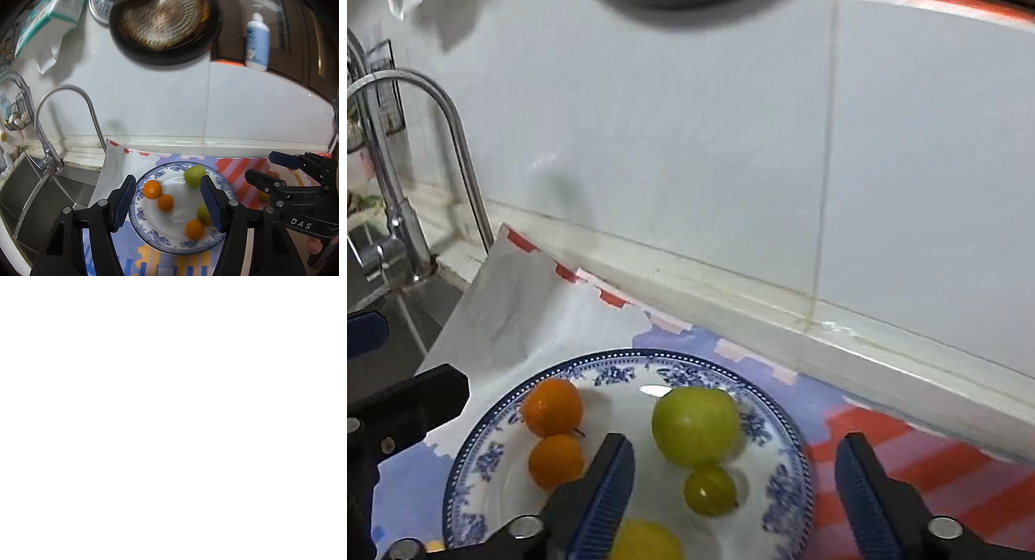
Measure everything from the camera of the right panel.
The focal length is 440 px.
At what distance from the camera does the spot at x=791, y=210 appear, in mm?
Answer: 254 millimetres
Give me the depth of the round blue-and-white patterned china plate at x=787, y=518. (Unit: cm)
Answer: 20.1 centimetres
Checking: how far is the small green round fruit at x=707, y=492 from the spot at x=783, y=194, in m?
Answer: 0.171 metres
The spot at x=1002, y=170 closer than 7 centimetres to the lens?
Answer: No
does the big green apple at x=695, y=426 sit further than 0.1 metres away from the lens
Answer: Yes
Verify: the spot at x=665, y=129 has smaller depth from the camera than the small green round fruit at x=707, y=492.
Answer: No
